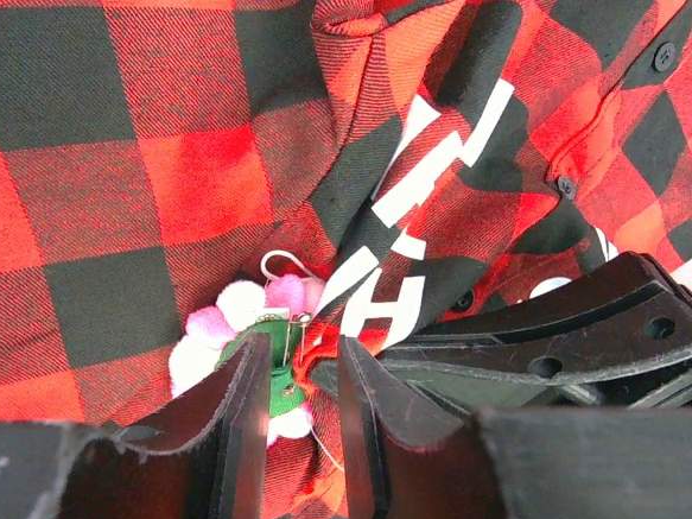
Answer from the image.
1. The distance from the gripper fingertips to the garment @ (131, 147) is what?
8.3 cm
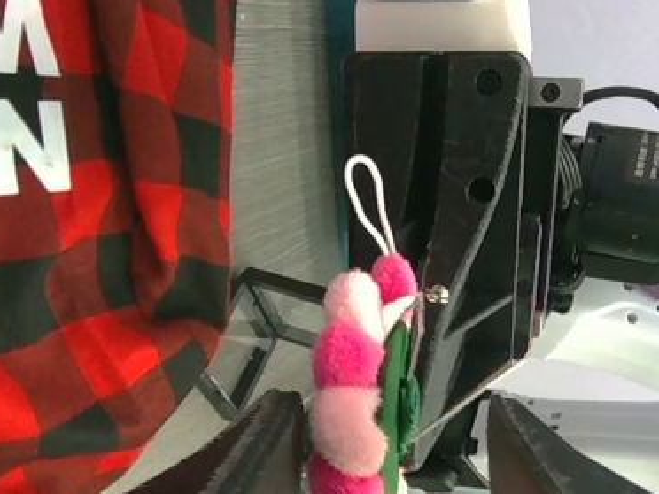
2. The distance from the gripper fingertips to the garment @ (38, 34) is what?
23.1 cm
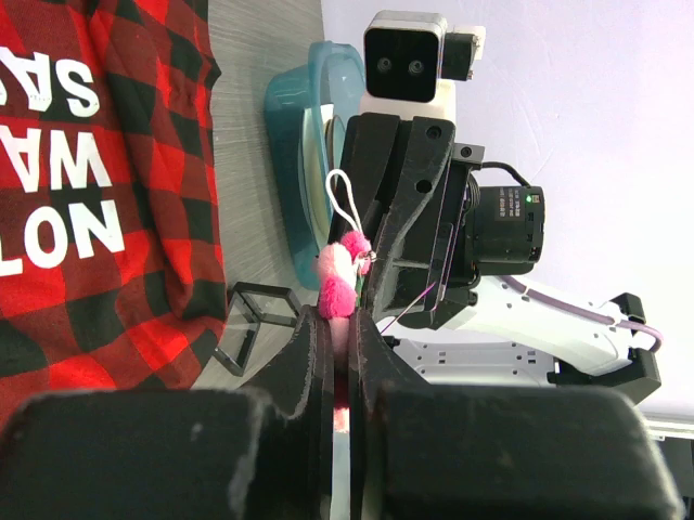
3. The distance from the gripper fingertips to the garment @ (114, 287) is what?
22.4 cm
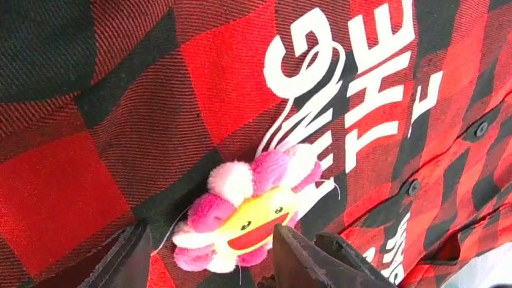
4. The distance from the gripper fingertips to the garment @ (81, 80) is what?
7.6 cm
